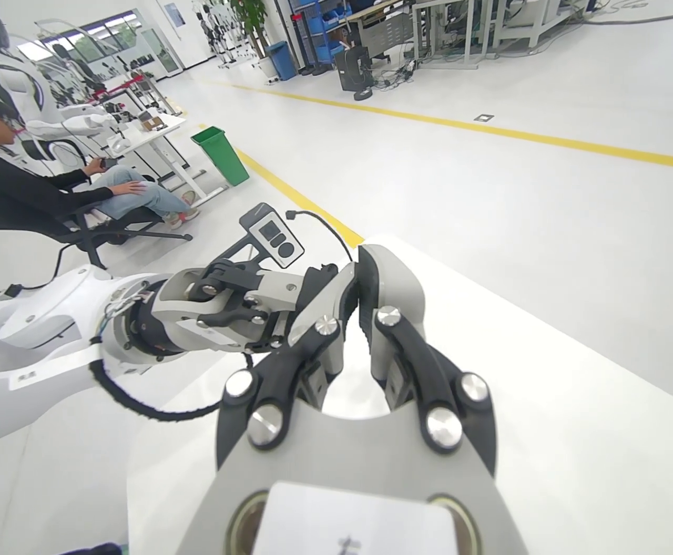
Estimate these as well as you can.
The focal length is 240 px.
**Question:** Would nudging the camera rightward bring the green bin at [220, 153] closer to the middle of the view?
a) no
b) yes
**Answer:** a) no

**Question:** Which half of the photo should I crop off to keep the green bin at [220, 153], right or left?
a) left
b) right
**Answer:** b) right

